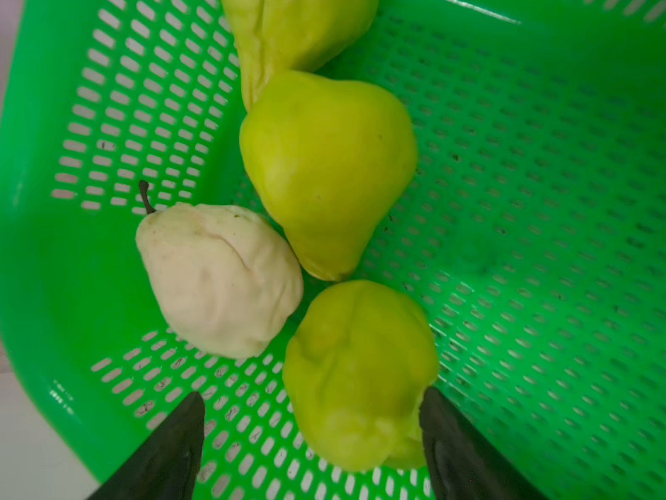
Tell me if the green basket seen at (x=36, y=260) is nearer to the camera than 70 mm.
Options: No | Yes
No
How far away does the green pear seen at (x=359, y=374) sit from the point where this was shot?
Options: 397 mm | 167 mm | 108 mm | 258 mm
108 mm
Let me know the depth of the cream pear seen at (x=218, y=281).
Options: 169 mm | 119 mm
119 mm
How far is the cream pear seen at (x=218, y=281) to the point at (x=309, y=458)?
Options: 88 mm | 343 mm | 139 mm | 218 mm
88 mm
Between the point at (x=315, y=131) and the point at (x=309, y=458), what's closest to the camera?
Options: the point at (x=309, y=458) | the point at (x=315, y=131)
the point at (x=315, y=131)
